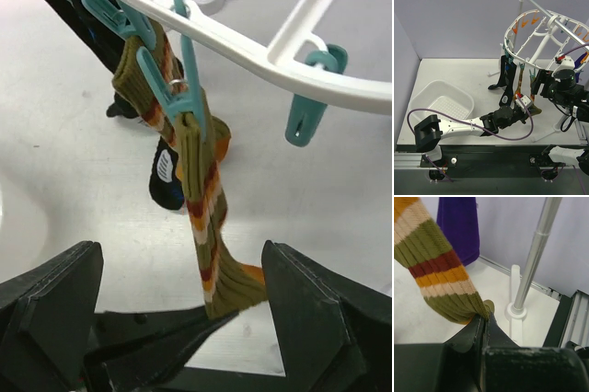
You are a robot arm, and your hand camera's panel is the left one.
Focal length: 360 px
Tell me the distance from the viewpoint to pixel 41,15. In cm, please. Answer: 70.8 centimeters from the camera.
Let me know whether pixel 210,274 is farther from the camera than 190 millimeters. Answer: yes
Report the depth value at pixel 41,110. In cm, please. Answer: Its depth is about 66.0 centimeters.
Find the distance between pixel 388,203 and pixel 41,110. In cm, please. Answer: Straight line: 59.8 centimeters.
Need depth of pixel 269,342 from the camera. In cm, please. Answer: The camera is 49.9 centimeters from pixel 269,342.
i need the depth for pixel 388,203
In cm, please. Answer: I'd estimate 50.9 centimeters.
